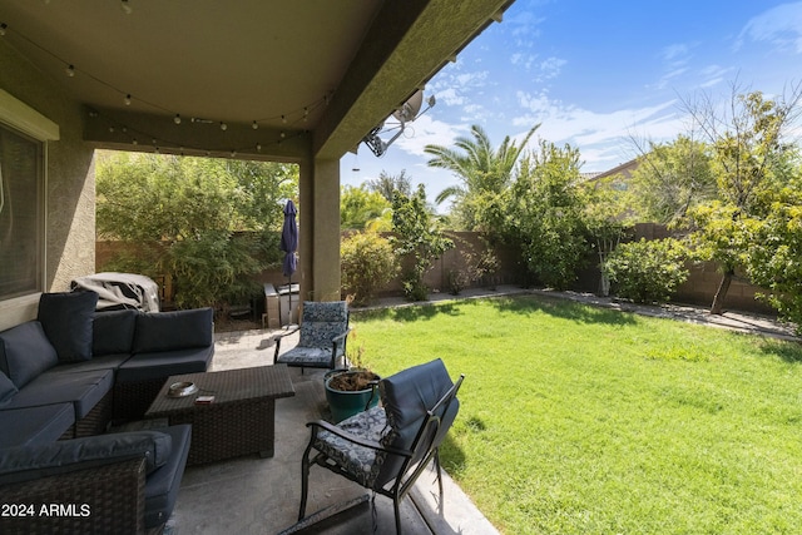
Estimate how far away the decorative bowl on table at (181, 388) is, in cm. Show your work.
Endpoints: (167, 392), (197, 388)
Physical size ≈ 23.5 cm
Apparent size = √((197 - 167)² + (392 - 388)²) = 30 px
Focal length ≈ 340 px
Depth = focal length × physical size / apparent size = 340 × 23.5 / 30 = 266.3 cm
